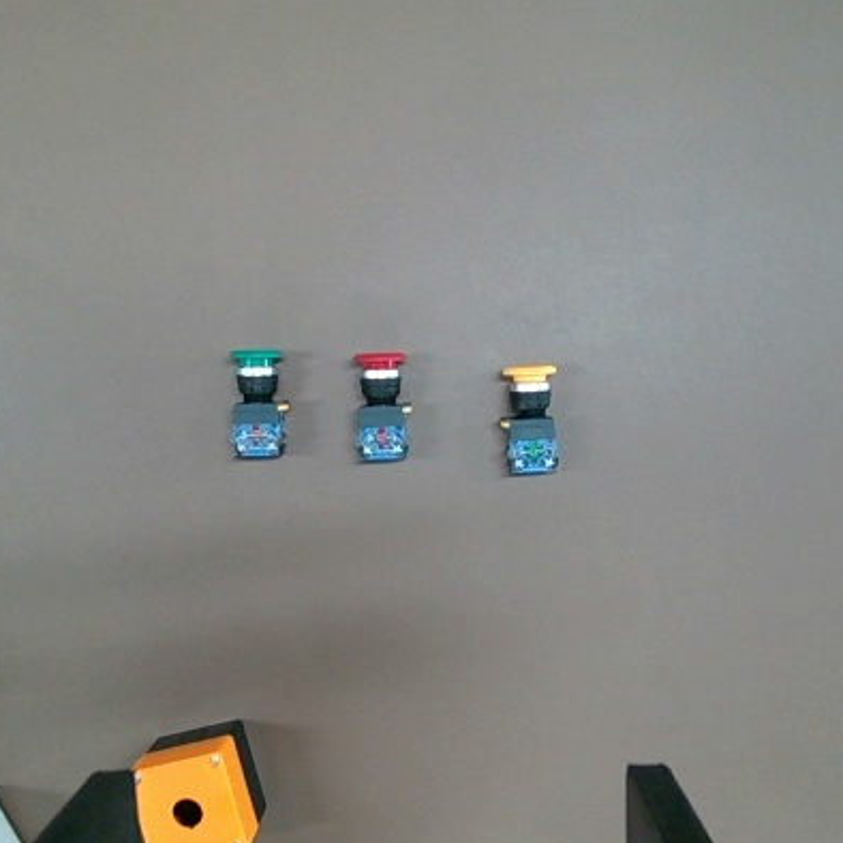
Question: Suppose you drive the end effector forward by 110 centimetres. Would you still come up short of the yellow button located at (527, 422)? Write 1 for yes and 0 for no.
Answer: 0

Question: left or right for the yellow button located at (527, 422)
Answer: For the yellow button located at (527, 422), it's right.

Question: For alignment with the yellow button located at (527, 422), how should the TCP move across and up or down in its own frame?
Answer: Move the gripper 7.9 centimetres to the right and 5.1 centimetres up.

